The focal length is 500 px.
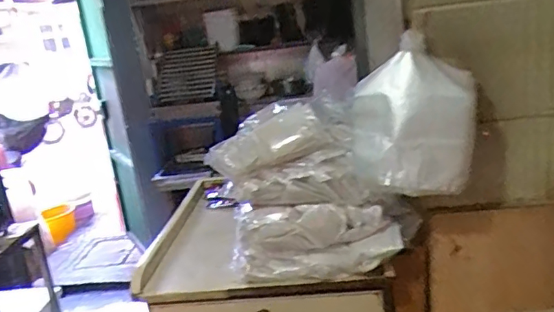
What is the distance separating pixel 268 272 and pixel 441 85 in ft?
1.509

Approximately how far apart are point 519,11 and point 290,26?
1.725m

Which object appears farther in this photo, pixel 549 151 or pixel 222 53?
pixel 222 53

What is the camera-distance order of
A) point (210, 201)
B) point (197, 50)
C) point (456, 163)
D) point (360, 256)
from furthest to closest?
point (197, 50) → point (210, 201) → point (360, 256) → point (456, 163)

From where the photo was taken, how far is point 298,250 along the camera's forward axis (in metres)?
0.938

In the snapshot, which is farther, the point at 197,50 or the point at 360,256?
the point at 197,50

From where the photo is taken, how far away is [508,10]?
0.809 m

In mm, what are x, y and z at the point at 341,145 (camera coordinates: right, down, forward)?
(119, -19, 921)

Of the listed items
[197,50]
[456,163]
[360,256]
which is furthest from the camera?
[197,50]

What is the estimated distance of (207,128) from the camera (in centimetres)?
273.4

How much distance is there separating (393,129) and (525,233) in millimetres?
338

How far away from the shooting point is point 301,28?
2.352 meters

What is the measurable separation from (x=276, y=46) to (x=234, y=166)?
1.716 m

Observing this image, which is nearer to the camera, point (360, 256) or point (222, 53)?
point (360, 256)

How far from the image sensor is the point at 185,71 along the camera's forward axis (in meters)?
2.473

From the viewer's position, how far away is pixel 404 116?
80.6 cm

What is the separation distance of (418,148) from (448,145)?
0.047 m

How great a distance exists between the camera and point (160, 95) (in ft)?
8.336

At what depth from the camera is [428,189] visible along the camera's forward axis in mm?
811

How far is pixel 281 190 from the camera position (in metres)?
0.926

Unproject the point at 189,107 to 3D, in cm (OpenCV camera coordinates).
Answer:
(-44.5, -24.7, 254.0)

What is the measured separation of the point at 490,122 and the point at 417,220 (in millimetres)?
218

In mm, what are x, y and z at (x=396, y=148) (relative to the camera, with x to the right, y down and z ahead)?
(196, -12, 814)
